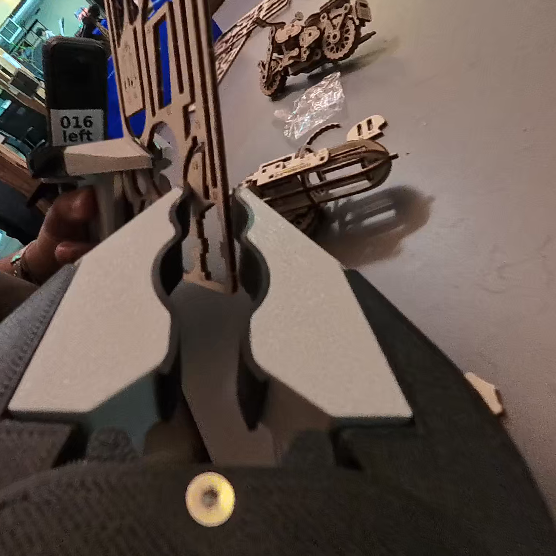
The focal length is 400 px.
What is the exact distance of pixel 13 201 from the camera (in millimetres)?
1238

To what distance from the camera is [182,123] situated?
0.138m

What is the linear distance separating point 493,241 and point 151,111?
16.1 cm

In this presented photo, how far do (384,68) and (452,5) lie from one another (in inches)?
2.41

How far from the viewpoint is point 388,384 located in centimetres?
7.5

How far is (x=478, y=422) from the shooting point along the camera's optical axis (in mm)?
73

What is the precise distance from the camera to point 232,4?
2.331ft

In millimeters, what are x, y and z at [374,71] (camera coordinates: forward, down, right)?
(311, -164, 73)

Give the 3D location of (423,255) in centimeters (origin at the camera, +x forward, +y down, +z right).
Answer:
(21.0, -1.3, 6.8)

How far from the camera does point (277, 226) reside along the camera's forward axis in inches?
4.35

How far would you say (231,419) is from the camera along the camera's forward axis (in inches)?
9.13

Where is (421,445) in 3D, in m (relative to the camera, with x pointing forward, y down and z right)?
(0.068, 0.024, 0.020)

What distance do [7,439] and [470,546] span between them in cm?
6.2

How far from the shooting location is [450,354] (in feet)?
0.595

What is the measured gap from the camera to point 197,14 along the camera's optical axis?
115 mm
